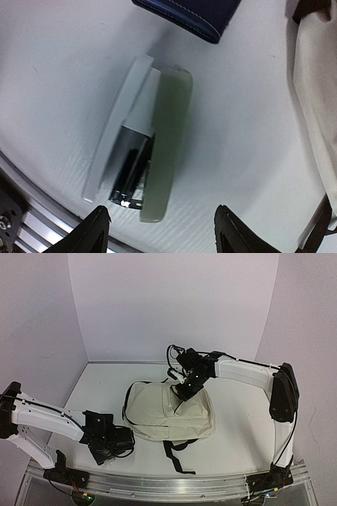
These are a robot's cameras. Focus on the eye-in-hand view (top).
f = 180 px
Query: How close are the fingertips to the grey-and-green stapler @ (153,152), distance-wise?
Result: 3.6 centimeters
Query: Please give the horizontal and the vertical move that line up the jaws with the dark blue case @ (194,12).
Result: right: 2.0 centimeters / up: 10.9 centimeters
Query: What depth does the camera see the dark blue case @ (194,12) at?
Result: 10.3 centimeters
